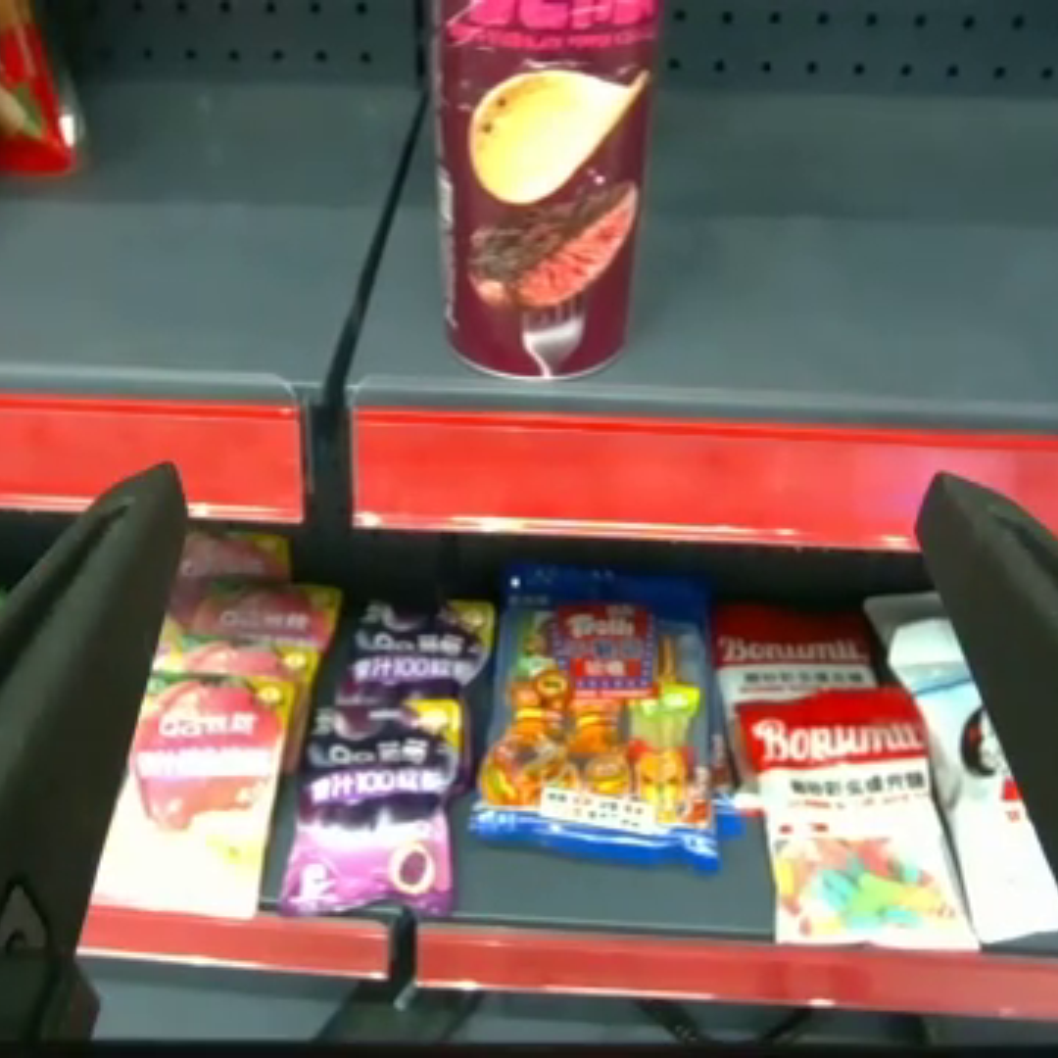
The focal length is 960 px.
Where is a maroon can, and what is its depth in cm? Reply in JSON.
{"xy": [542, 60], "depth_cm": 25.2}
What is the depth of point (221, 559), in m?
0.77
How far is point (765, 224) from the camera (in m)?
0.41
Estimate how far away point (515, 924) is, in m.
0.59
